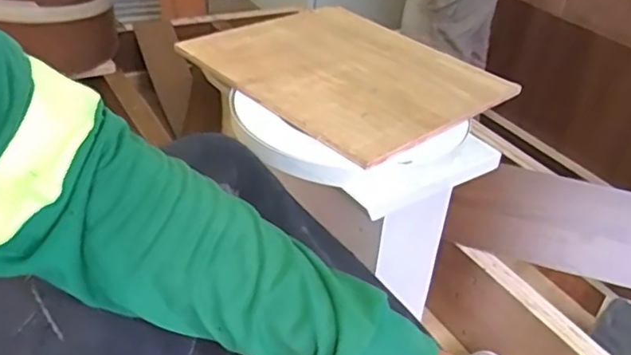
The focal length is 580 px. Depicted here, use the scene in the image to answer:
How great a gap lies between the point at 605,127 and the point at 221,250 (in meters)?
1.21

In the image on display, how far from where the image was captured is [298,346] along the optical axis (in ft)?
1.19

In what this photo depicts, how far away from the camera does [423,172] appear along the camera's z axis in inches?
23.02

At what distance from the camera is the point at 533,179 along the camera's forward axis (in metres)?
0.75

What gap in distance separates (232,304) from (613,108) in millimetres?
1191

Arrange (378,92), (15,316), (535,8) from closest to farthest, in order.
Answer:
1. (15,316)
2. (378,92)
3. (535,8)

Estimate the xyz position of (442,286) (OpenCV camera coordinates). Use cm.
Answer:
(18.3, 15.7, 82.7)

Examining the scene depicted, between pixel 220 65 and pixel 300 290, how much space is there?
0.40 meters

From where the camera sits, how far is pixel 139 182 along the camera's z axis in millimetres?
363

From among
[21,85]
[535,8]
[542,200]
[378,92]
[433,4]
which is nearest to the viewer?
[21,85]

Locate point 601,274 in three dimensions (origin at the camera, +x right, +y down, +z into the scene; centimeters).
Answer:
(36.8, 12.5, 72.6)

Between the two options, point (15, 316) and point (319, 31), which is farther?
point (319, 31)

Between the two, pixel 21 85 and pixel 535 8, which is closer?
pixel 21 85

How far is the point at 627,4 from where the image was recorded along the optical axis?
1.19 metres

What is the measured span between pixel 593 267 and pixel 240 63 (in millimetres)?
515

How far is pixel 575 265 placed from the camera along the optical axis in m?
0.74

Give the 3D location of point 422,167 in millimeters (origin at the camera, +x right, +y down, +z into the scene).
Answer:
(109, -10, 585)

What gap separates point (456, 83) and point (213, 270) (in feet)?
1.51

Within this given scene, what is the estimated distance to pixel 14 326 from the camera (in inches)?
16.01

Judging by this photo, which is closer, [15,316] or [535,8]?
[15,316]

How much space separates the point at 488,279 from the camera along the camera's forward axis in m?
0.76

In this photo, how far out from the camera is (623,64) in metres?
1.19

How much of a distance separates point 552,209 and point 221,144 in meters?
0.44
